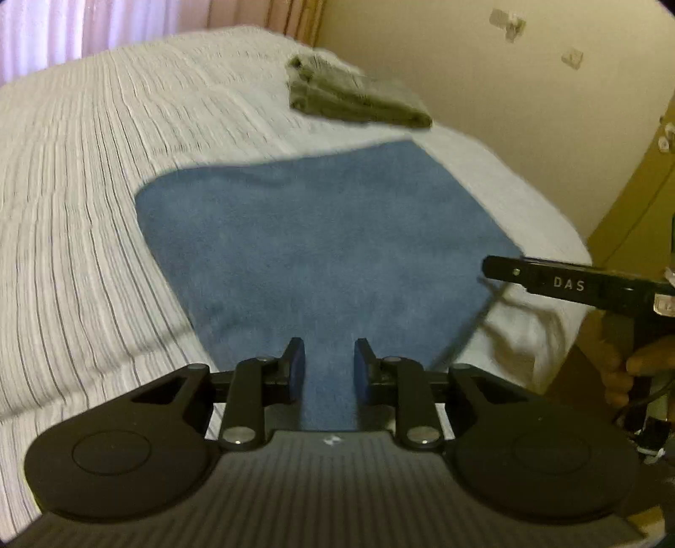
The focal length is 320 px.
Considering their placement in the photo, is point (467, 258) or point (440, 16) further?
point (440, 16)

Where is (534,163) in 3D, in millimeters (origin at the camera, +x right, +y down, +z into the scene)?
(873, -481, 1106)

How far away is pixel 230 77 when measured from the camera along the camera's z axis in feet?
1.823

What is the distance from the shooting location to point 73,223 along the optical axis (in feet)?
0.729

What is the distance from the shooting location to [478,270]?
256mm

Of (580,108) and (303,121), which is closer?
(303,121)

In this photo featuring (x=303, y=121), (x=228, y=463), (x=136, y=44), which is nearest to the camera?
(x=228, y=463)

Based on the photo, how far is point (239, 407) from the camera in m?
0.072

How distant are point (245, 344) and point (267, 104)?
46.9 cm

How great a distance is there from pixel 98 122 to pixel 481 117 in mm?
1420

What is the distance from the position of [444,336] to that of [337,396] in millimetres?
91

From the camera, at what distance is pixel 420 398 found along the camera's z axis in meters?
0.077

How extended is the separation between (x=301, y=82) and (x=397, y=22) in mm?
1304

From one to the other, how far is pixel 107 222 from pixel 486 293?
13.50 inches

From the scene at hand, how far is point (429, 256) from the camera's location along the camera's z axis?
24.8 cm

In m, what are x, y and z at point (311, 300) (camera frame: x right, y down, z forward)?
(-0.014, 0.017, 0.194)

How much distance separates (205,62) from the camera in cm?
60.4

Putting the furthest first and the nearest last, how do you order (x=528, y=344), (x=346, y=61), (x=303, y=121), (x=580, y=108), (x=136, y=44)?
(x=346, y=61), (x=580, y=108), (x=136, y=44), (x=303, y=121), (x=528, y=344)

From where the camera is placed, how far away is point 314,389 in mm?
154

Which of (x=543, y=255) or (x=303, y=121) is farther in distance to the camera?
(x=303, y=121)

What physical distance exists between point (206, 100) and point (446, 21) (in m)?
1.330

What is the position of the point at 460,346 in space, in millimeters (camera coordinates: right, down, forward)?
(92, 52, 210)

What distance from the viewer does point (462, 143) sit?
56.5cm
